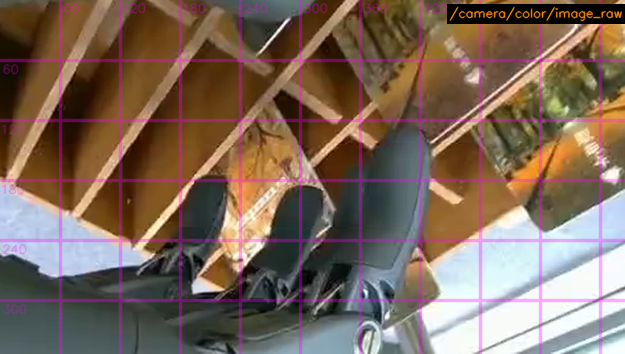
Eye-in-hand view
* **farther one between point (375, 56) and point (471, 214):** point (471, 214)
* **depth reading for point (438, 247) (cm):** 21.5
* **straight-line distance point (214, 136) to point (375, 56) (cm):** 6.3
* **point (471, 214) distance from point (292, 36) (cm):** 9.1
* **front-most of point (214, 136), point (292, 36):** point (292, 36)
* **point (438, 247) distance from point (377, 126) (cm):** 5.6
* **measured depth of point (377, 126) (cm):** 19.0
